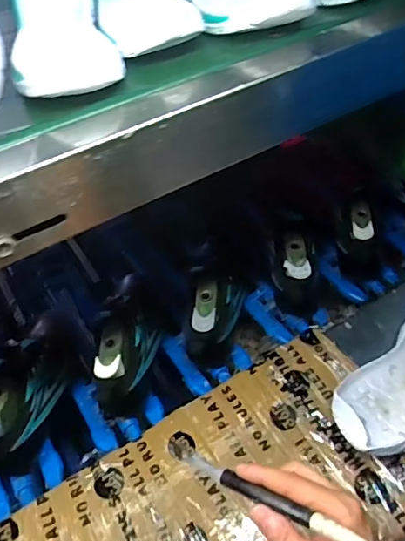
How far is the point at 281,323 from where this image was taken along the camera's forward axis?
2.548 feet

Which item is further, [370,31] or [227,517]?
[227,517]

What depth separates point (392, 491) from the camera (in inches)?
22.65

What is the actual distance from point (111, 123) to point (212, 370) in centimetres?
38.9

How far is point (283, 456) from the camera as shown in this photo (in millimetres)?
600

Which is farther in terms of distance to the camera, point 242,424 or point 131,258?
point 131,258

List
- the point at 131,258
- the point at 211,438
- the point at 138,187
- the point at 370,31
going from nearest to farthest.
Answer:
the point at 370,31 < the point at 211,438 < the point at 138,187 < the point at 131,258

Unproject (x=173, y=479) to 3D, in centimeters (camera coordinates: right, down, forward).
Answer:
(-3.2, 22.9, 58.8)

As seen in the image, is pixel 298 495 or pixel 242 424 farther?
pixel 242 424

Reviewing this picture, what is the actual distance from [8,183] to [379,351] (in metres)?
0.515

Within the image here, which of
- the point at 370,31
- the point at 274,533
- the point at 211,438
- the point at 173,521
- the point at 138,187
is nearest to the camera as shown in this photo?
the point at 274,533

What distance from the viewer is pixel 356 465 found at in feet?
1.953

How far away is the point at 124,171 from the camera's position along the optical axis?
688mm

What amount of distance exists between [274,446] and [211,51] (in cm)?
43.1

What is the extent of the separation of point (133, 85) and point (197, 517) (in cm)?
44.0

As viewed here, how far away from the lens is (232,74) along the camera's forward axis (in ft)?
1.593

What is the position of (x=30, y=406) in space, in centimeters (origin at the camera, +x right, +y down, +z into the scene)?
(-20.6, 16.2, 63.4)

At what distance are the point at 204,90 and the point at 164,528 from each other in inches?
17.58

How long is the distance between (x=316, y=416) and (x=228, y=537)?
168mm

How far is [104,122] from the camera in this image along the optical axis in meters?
0.456

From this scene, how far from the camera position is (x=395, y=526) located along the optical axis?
552 mm

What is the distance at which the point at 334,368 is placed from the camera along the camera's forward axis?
66.9cm

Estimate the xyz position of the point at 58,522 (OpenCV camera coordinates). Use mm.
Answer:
(-151, 264, 564)
